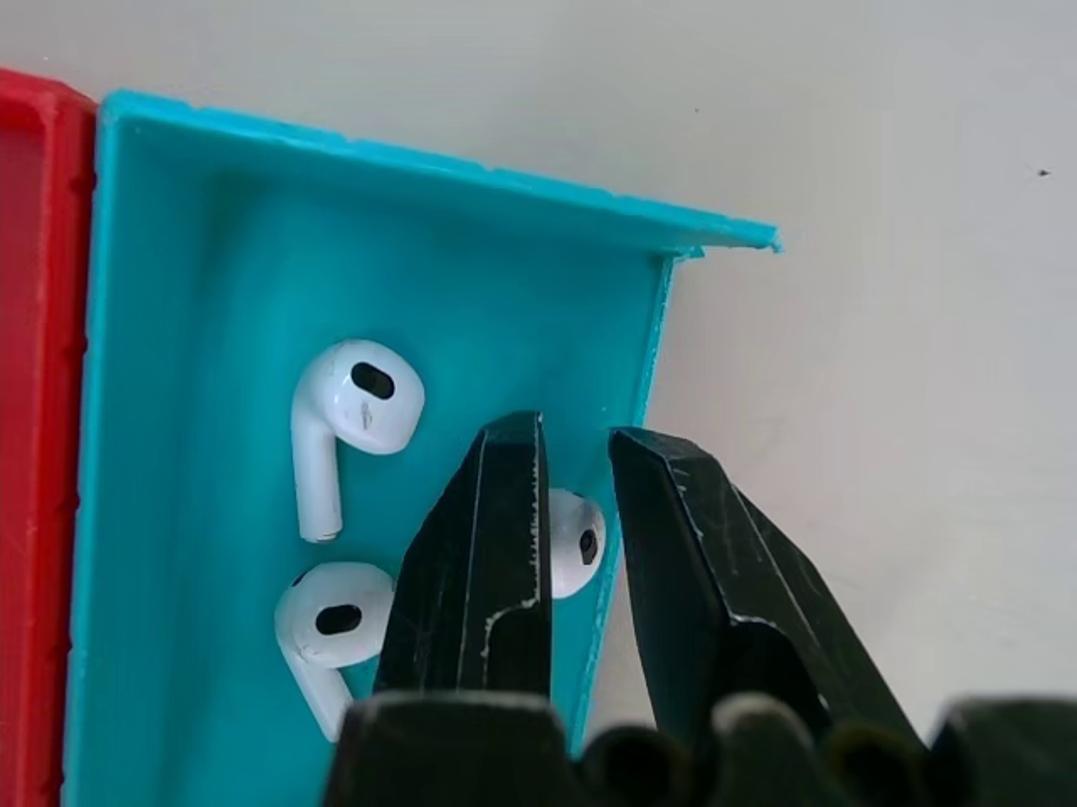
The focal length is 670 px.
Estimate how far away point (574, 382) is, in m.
0.11
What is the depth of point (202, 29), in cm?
8.8
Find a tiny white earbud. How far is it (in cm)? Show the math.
Position in the image: (578, 525)
Edges: (576, 494), (578, 588)
Size in the image = √((578 − 576)² + (588 − 494)²) = 94 px
Real size ≈ 1.4 cm
Depth = focal length × real size ÷ size in the image = 670 × 1.4 ÷ 94 = 10.0 cm
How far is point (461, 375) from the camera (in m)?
0.10
